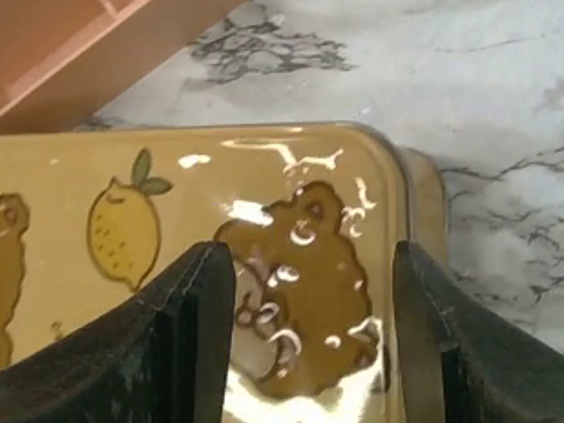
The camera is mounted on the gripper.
Question: What is the Euclidean distance between the surface at [35, 155] and the surface at [252, 88]?
Answer: 8.8 centimeters

Question: How far off is the surface at [35, 155] from whoever took this picture?
Answer: 24.4 centimeters

Question: Verify: the surface at [168, 256] has smaller depth from the camera than the surface at [252, 88]. (Y/N)
Answer: Y

Question: farther from camera: the surface at [533, 126] than the surface at [305, 267]? (Y/N)
Answer: Y

Question: How much distance separates the camera from the surface at [95, 223]?
Answer: 23.3 centimeters

Question: Can you tell how far the surface at [205, 137] is from the camera?
Answer: 21.6 centimeters

